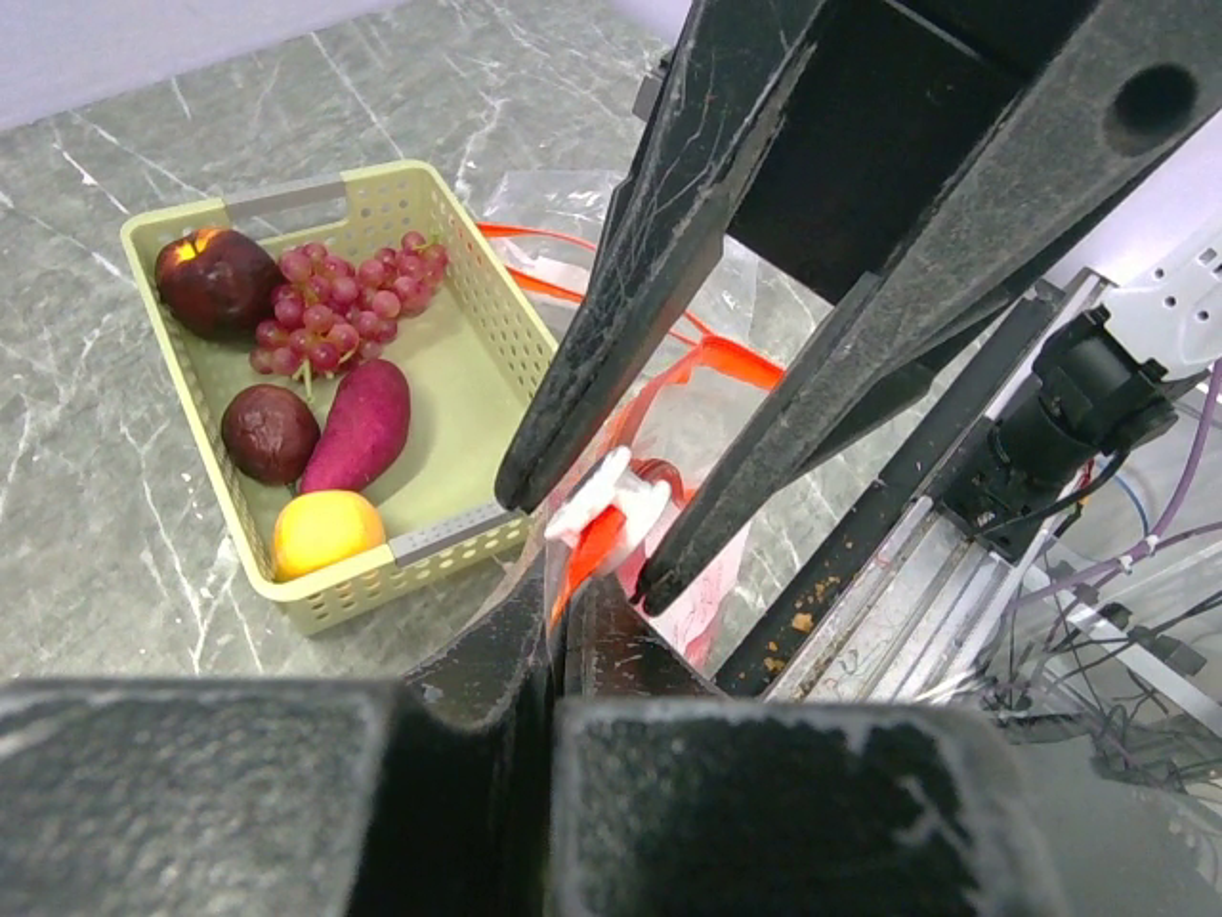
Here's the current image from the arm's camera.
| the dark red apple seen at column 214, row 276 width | 6.8 centimeters |
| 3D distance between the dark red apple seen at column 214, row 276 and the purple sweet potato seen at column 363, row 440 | 13.8 centimeters |
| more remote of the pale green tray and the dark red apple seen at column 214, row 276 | the pale green tray |
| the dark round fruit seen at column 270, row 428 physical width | 5.4 centimeters |
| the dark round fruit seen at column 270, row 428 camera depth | 44.3 centimeters |
